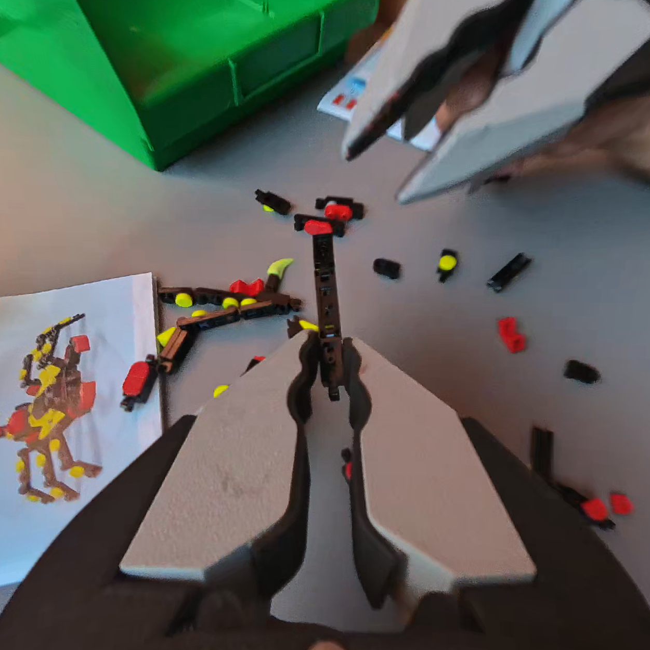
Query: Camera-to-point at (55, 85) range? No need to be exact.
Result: 28 cm.
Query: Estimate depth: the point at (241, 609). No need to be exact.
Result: It's roughly 5 cm from the lens.
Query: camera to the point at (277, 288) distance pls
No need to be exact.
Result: Looks like 23 cm.
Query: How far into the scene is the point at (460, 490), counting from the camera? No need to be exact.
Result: 7 cm or so.
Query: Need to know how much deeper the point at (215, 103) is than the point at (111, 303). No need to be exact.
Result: Estimated 4 cm.
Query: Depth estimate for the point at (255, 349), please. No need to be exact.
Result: Depth: 21 cm.
